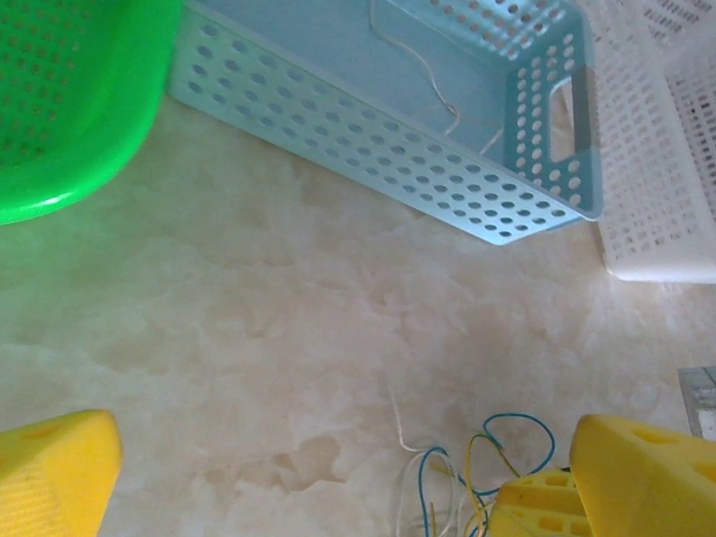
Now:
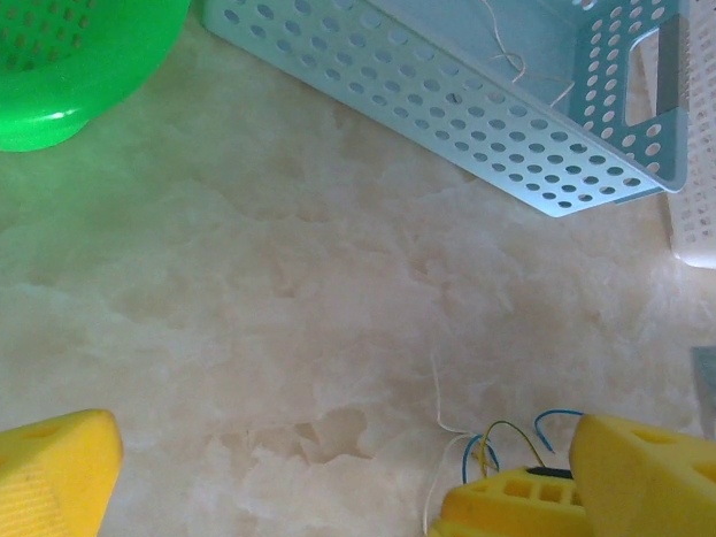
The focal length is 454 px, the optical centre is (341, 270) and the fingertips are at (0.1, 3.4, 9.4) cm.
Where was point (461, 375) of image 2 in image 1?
[424, 397]
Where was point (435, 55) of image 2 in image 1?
[376, 115]
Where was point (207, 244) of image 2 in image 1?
[181, 293]
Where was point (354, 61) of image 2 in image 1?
[307, 121]
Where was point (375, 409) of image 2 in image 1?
[346, 436]
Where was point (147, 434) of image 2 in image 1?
[134, 477]
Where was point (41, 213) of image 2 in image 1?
[24, 276]
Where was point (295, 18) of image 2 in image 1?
[252, 88]
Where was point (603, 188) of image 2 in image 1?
[536, 219]
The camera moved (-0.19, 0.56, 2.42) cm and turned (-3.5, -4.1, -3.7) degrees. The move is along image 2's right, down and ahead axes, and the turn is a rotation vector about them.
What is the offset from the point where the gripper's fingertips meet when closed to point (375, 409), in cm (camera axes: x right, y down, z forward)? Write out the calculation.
In image 1: (346, 436)
Lens distortion: small
Corrected for the turn = (346, 436) rotated by (3.5, 4.1, 3.7) degrees = (368, 407)
Disparity in x = 368 - 375 = -7 px, too small to triangulate
Depth ≈ 24.5 cm
Right of the camera = (x - centre x) × depth / focal length = (375 - 341) × 24.5 / 454 = 1.8 cm
Down from the camera = (y - centre y) × depth / focal length = (409 - 270) × 24.5 / 454 = 7.5 cm
Offset = (right, down, depth) - fingertips = (1.8, 7.5, 24.5) - (0.1, 3.4, 9.4) = (1.7, 4.1, 15.1) cm
Between the fingers? no
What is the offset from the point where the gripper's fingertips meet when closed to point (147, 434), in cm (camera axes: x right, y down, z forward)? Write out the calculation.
In image 1: (134, 477)
Lens distortion: small
Corrected for the turn = (134, 477) rotated by (3.5, 4.1, 3.7) degrees = (165, 427)
Disparity in x = 165 - 147 = 18 px
Pixels from centre = 165 - 341 = -176 px
Depth = (focal length × move right - pixels from centre × move ahead) / disparity = (454 × (-0.19) - (-176) × 2.42) / 18 = (-86.26 - (-425.92)) / 18 = 339.66 / 18 = 18.9 cm
Right of the camera = (x - centre x) × depth / focal length = (147 - 341) × 18.9 / 454 = -8.1 cm
Down from the camera = (y - centre y) × depth / focal length = (434 - 270) × 18.9 / 454 = 6.8 cm
Offset = (right, down, depth) - fingertips = (-8.1, 6.8, 18.9) - (0.1, 3.4, 9.4) = (-8.2, 3.4, 9.5) cm
Between the fingers? no
